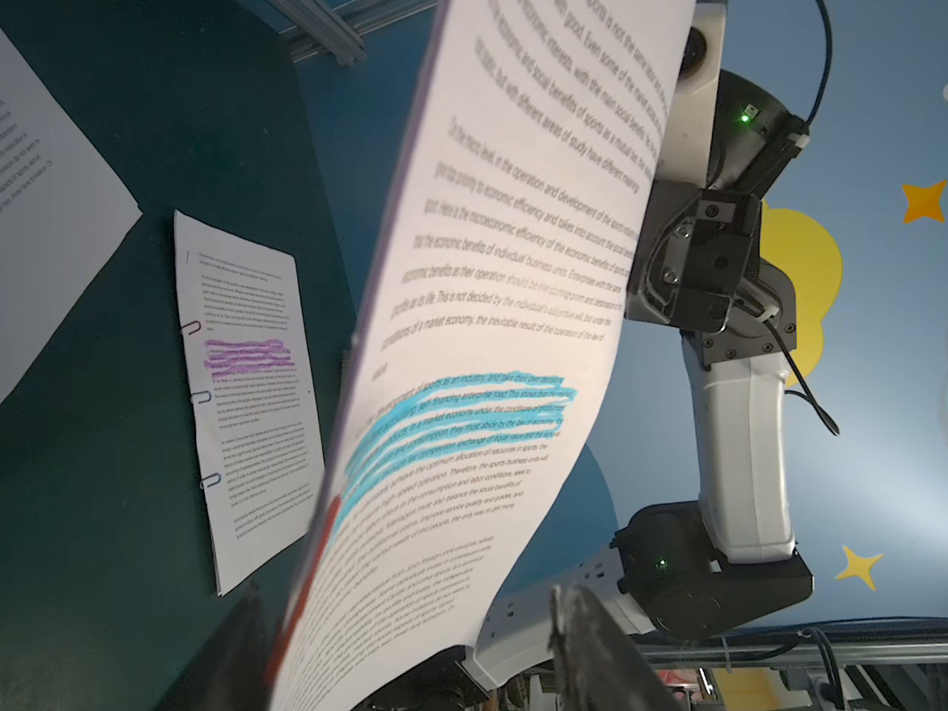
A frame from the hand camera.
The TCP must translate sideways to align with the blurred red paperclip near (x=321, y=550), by 0.6 in left.
